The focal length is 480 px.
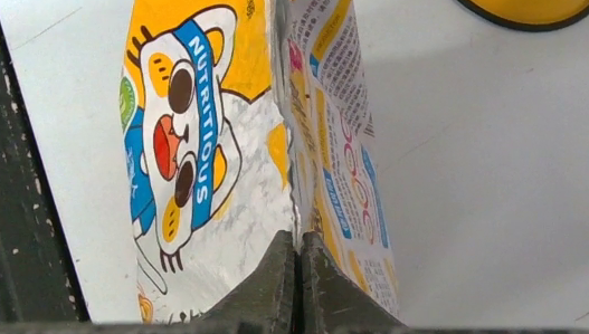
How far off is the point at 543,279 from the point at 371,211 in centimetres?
24.7

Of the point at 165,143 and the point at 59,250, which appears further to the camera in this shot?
the point at 59,250

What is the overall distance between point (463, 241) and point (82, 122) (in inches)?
13.93

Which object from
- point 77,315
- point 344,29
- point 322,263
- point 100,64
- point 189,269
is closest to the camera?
point 322,263

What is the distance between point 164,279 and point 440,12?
0.403 metres

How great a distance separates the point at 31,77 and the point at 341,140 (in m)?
0.327

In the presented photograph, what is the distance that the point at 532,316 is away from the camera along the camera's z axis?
40.8cm

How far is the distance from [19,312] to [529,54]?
526 mm

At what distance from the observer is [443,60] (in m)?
0.483

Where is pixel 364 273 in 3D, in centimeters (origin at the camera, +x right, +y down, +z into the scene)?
(3.3, 4.9, 22.0)

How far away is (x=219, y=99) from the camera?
0.205 m

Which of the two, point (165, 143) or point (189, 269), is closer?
point (189, 269)

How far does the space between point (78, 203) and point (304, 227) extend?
12.08 inches

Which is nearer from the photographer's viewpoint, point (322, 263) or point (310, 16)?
point (322, 263)

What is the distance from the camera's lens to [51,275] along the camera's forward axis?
382 mm

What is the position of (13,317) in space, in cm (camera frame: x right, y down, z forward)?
(-21.7, 11.7, 36.8)

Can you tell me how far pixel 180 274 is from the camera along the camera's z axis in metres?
0.223

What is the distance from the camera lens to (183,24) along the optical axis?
0.756 ft

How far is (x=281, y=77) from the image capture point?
0.180 m

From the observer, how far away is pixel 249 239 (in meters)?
0.176

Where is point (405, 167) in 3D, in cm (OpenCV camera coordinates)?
(10.2, 0.0, 44.2)

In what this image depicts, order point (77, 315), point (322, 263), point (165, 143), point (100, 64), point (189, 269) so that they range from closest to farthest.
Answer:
point (322, 263)
point (189, 269)
point (165, 143)
point (77, 315)
point (100, 64)

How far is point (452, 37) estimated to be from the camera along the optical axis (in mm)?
493
